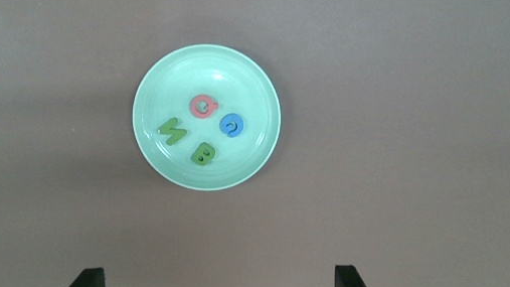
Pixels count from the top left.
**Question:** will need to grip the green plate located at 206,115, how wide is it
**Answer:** ~0.20 metres

